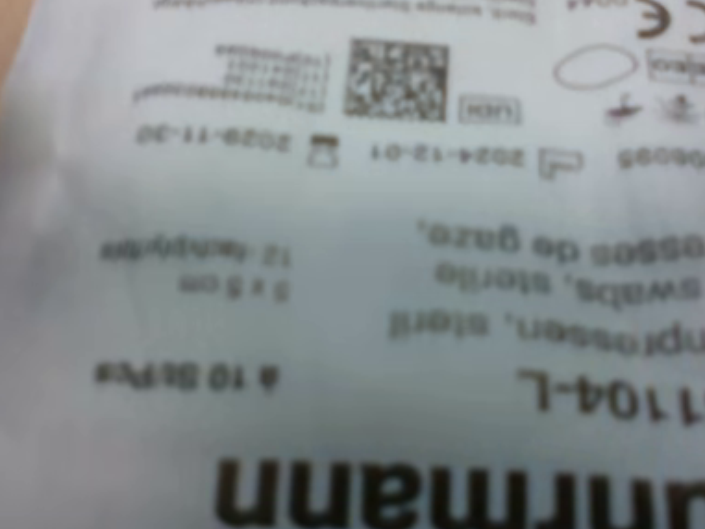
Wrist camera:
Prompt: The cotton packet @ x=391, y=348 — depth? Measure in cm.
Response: Depth: 7 cm.

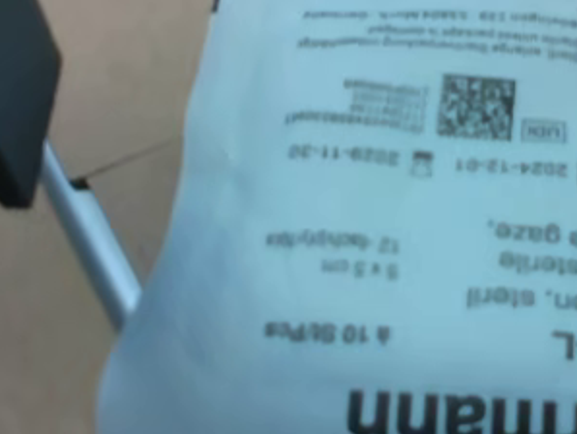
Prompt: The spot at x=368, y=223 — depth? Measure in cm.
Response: Depth: 12 cm.

